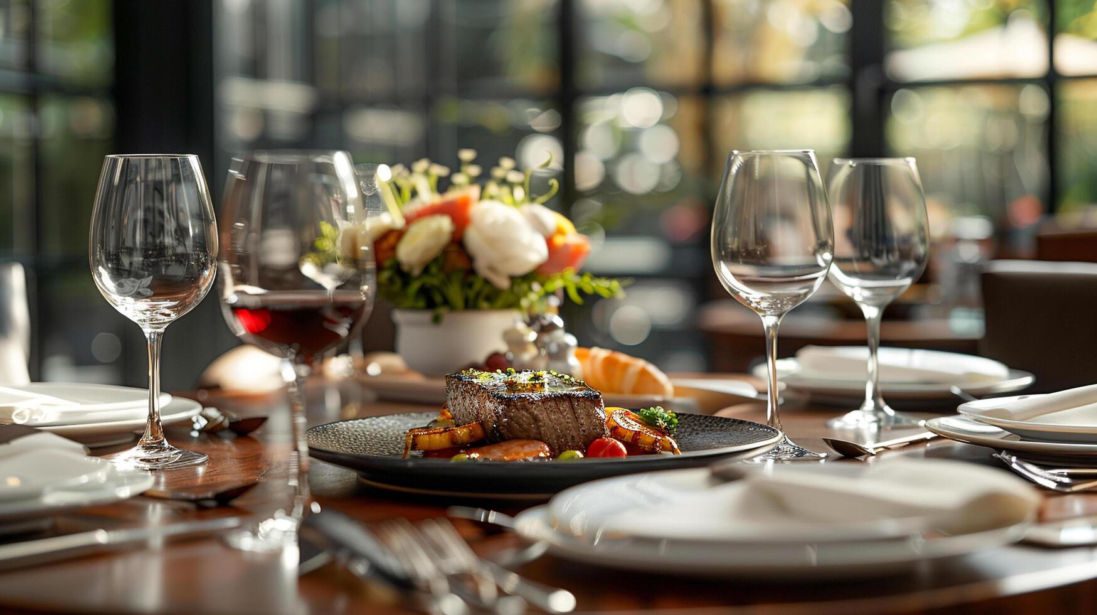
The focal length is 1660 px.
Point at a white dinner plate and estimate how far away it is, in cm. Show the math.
Location: (756, 553)
Edges: (519, 531), (1015, 540)
Size in the image = sqrt((1015 - 519)^2 + (540 - 531)^2) = 496 px
Real size ≈ 24.4 cm
Distance from the camera = focal length * real size / size in the image = 1660 * 24.4 / 496 = 81.7 cm
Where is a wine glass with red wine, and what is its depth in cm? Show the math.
Location: (294, 282)
Edges: (281, 546), (297, 154)
Size in the image = sqrt((297 - 281)^2 + (546 - 154)^2) = 392 px
Real size ≈ 22.2 cm
Distance from the camera = focal length * real size / size in the image = 1660 * 22.2 / 392 = 94.0 cm
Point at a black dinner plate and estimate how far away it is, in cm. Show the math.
Location: (518, 478)
Edges: (317, 458), (778, 438)
Size in the image = sqrt((778 - 317)^2 + (458 - 438)^2) = 461 px
Real size ≈ 29.0 cm
Distance from the camera = focal length * real size / size in the image = 1660 * 29.0 / 461 = 104.4 cm
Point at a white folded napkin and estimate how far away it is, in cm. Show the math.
Location: (839, 505)
Edges: (606, 522), (1033, 492)
Size in the image = sqrt((1033 - 606)^2 + (522 - 492)^2) = 428 px
Real size ≈ 22.3 cm
Distance from the camera = focal length * real size / size in the image = 1660 * 22.3 / 428 = 86.5 cm
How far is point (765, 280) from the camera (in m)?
1.21
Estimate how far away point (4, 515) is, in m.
0.91
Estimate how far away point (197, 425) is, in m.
1.36
